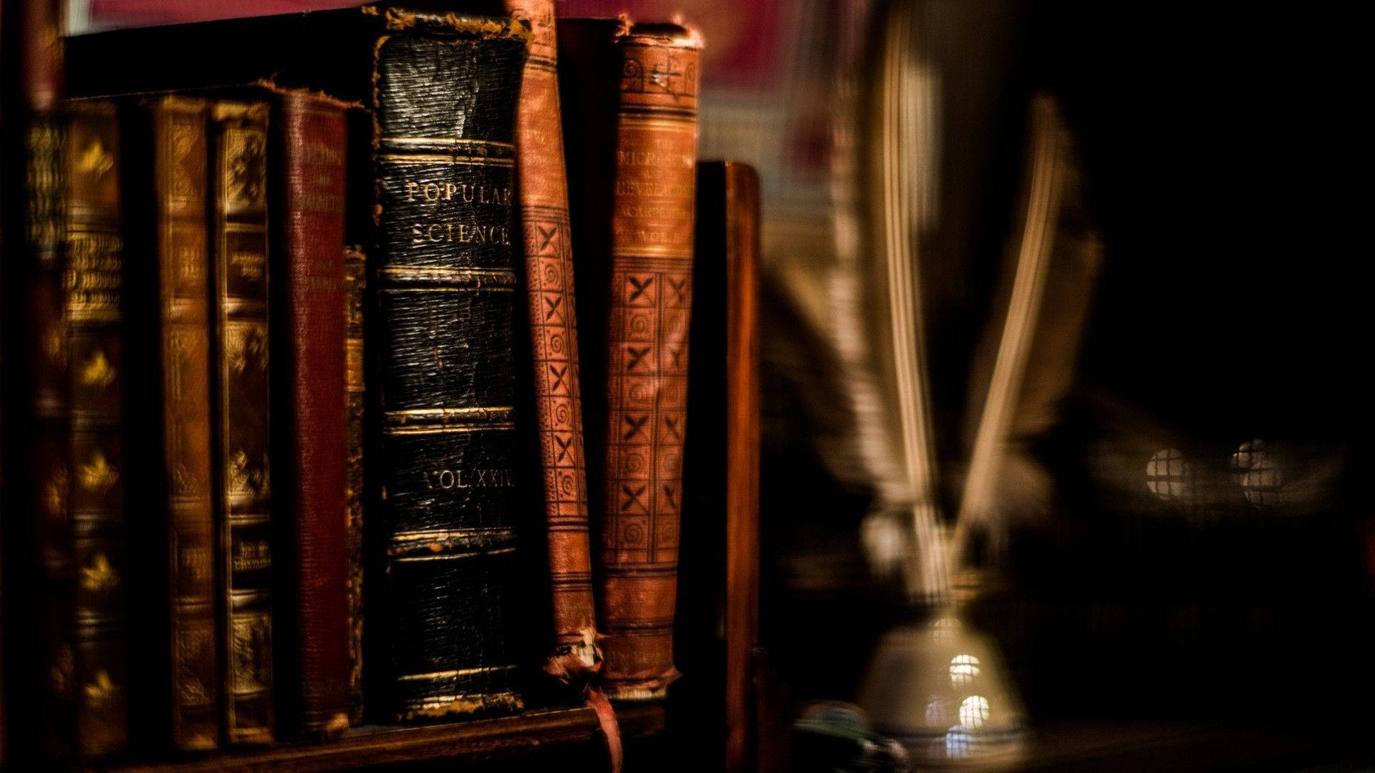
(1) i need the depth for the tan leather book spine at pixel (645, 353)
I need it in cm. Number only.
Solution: 74.2
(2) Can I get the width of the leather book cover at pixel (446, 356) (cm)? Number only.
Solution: 4.3
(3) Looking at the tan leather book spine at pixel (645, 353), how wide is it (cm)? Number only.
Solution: 2.5
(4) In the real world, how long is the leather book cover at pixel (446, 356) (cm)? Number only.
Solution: 22.8
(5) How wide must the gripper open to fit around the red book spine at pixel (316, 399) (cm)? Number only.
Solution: 1.9
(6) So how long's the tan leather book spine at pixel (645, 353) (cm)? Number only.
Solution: 23.8
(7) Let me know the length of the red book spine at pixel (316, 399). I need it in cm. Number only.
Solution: 19.9
